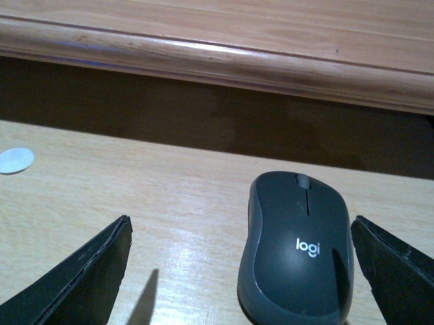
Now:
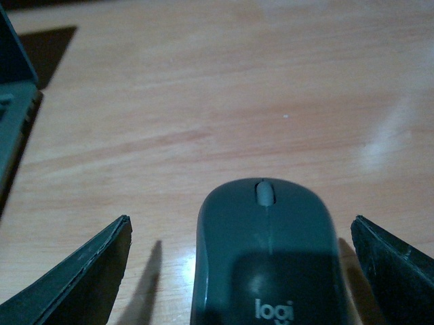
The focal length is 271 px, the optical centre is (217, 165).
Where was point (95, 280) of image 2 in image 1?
on the gripper
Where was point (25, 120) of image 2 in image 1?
out of view
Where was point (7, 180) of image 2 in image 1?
out of view
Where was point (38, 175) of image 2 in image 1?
out of view
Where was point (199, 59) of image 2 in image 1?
out of view
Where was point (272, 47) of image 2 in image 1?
out of view
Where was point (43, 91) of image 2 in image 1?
out of view
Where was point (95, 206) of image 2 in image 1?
out of view
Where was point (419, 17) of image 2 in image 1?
out of view
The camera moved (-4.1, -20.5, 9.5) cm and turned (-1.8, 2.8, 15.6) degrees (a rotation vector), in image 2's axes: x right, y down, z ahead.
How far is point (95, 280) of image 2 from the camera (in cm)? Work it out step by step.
Match in image 1: it moves with the camera, so can't triangulate
Estimated depth ≈ 7.6 cm
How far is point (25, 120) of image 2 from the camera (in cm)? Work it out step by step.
Match in image 1: out of view, so can't triangulate
Estimated depth ≈ 19.6 cm
